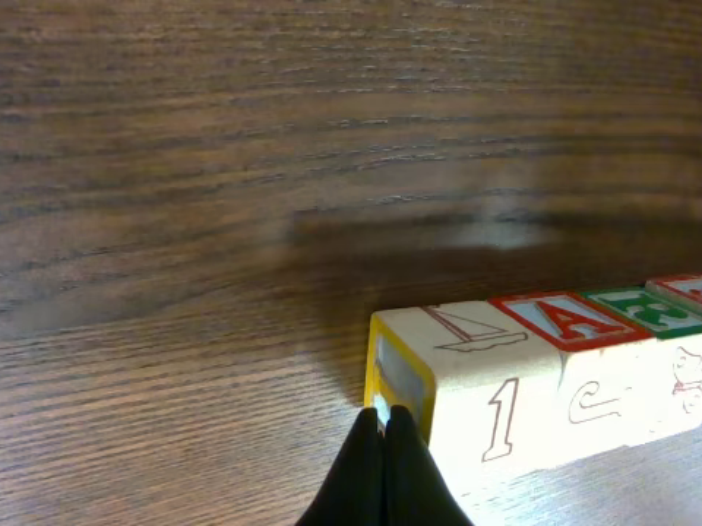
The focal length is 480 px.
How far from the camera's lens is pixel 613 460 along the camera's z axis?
0.168 meters

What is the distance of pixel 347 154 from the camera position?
0.320 ft

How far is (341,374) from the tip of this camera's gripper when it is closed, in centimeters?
2.3

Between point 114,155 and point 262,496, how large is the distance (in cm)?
8.5

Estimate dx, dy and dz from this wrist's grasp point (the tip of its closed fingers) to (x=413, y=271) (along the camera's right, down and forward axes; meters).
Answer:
(0.008, -0.032, 0.017)

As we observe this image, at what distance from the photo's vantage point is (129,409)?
10.0 cm

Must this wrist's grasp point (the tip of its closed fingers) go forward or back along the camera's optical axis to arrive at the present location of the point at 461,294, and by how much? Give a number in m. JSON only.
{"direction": "forward", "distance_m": 0.024}

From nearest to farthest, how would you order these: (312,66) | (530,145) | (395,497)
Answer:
(395,497) < (312,66) < (530,145)

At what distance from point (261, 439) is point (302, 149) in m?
0.067

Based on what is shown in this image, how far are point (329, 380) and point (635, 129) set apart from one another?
103 mm

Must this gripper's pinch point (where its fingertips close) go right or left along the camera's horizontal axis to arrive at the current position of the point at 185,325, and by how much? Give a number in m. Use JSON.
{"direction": "left", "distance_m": 0.040}

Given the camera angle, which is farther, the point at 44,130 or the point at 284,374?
the point at 284,374

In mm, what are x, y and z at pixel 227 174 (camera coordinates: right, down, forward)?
(-23, -17, 91)

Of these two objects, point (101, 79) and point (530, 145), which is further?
point (530, 145)

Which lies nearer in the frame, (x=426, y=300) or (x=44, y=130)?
(x=44, y=130)

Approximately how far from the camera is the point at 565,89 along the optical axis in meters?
0.110

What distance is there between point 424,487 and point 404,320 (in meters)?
0.046

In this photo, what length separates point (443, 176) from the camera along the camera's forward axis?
106 mm

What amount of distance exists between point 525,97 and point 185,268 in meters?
0.083

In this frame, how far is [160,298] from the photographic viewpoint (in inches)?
3.73

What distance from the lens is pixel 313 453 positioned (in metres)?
0.119

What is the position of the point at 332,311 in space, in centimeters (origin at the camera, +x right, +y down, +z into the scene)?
(-0.4, 1.1, 10.8)

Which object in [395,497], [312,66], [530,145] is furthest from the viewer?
[530,145]

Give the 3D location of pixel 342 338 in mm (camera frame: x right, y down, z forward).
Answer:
(-2, 18, 111)

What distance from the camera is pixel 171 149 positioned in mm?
87

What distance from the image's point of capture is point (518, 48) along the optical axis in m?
0.102

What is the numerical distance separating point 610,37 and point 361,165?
2.75 inches
